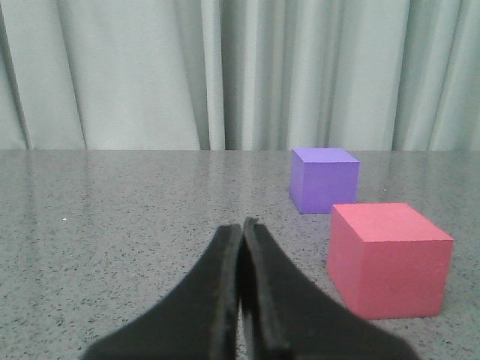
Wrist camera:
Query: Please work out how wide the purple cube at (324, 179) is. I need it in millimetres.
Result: 79 millimeters.
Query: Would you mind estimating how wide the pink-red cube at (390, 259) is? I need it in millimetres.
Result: 87 millimeters.
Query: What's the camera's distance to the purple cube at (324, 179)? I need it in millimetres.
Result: 397 millimeters.
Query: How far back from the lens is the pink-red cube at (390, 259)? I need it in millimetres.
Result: 236 millimeters.
